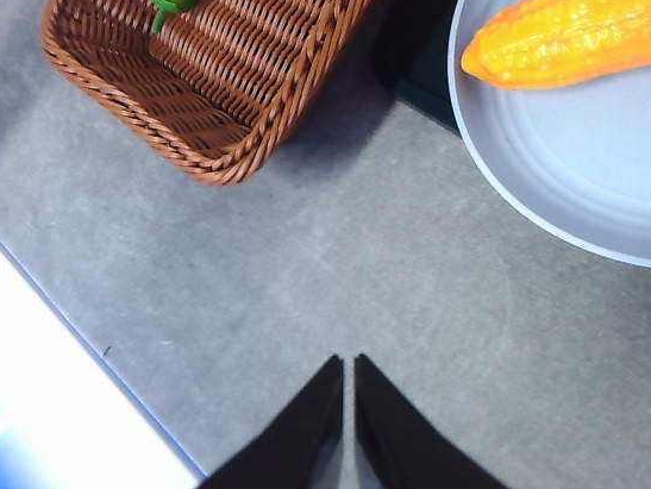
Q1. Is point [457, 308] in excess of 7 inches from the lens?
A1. Yes.

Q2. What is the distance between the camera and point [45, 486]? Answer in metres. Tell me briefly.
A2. The camera sees point [45, 486] at a depth of 0.382 metres.

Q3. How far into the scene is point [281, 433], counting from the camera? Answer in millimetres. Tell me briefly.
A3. Looking through the camera, point [281, 433] is about 85 millimetres away.

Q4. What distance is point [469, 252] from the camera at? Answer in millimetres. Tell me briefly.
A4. From the lens, point [469, 252] is about 273 millimetres away.

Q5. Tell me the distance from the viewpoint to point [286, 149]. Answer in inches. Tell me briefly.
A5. Relative to the camera, point [286, 149] sits at a depth of 12.9 inches.

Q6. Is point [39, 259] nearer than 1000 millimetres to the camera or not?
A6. Yes.

